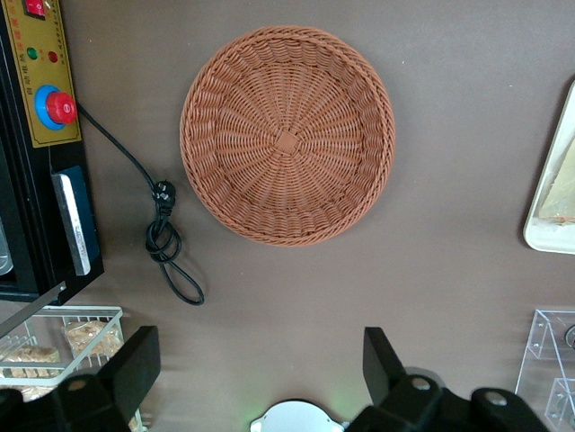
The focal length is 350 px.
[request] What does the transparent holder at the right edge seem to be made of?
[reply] Clear plastic or acrylic
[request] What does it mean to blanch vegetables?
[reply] Boil briefly, then cool in ice water
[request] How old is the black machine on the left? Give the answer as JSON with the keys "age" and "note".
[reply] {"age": null, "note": "The machine's age can't be told from the photo."}
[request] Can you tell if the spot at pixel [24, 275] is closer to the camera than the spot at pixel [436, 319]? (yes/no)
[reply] yes
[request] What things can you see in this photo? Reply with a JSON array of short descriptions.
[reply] ["round woven basket", "black machine with a yellow control panel", "coiled black cable", "white wire basket holding packaged items", "white tray with a pale item on it", "clear plastic holder", "white rounded object at the bottom edge", "black gripper parts"]
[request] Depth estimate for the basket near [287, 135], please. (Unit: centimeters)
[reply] Close to 50.5 centimeters.
